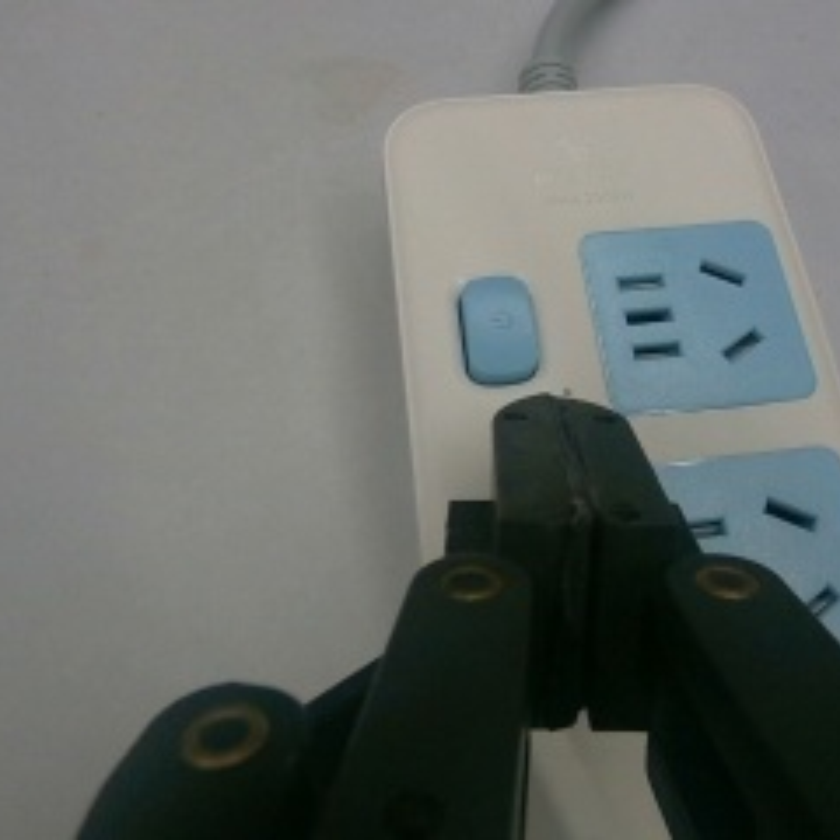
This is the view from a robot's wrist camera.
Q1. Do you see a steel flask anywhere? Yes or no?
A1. no

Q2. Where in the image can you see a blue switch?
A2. (x=498, y=327)

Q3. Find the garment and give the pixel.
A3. no garment in this image

